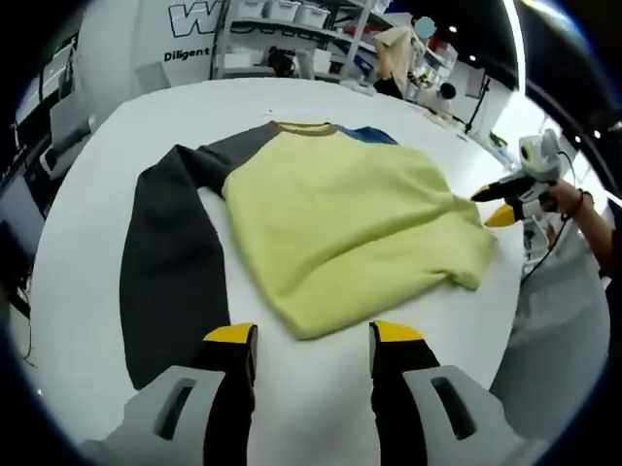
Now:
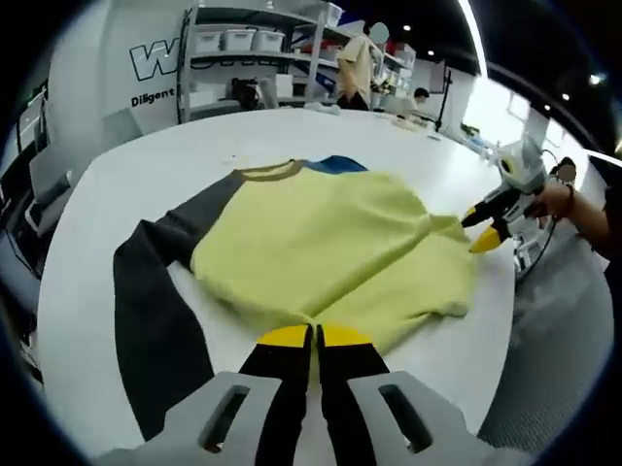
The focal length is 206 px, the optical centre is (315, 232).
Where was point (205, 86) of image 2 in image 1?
[242, 50]
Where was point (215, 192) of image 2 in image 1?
[251, 136]
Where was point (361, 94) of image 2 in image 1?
[396, 83]
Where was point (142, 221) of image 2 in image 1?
[176, 146]
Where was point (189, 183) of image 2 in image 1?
[224, 127]
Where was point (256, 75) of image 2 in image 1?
[294, 46]
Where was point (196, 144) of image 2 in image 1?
[232, 97]
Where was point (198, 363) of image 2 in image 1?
[212, 283]
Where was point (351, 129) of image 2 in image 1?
[384, 111]
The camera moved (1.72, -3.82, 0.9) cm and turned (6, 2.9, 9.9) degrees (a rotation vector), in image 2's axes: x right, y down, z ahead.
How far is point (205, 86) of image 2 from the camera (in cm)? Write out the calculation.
Same point in image 1: (242, 50)
Lens distortion: too large to triangulate
Depth ≈ 148.2 cm
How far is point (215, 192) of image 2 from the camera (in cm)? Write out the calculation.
Same point in image 1: (251, 136)
Lens distortion: too large to triangulate
Depth ≈ 28.9 cm
